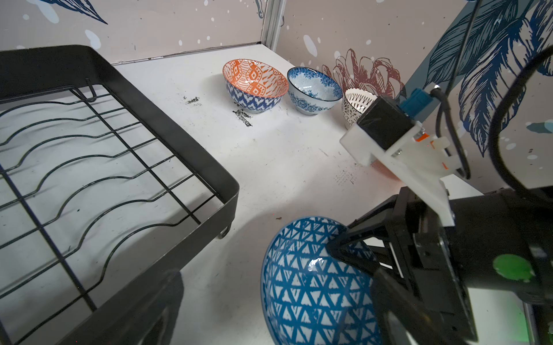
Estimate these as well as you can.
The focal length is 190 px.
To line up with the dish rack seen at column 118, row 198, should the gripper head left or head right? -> left
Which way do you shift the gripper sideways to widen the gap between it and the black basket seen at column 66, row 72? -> right
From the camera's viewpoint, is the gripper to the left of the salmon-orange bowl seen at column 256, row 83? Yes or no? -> no
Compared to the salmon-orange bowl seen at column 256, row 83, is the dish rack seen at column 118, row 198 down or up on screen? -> down
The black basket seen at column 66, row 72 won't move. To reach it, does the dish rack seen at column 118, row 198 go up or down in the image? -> up
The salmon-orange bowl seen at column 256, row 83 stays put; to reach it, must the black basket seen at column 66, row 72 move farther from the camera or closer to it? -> farther
